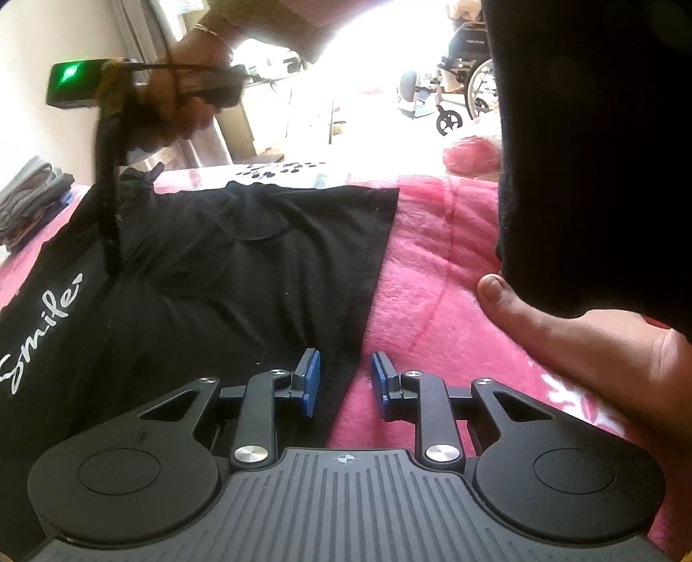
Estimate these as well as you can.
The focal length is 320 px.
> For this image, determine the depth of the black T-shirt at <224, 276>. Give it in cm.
About 21.7 centimeters from the camera.
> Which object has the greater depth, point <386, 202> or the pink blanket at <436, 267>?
It's point <386, 202>.
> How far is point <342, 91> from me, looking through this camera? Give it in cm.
Point <342, 91> sits about 202.0 centimeters away.
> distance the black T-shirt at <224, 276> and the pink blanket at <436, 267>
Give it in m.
Around 0.143 meters.
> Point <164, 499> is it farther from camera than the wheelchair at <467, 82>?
No.
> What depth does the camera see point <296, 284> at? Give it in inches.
7.9 inches, roughly.
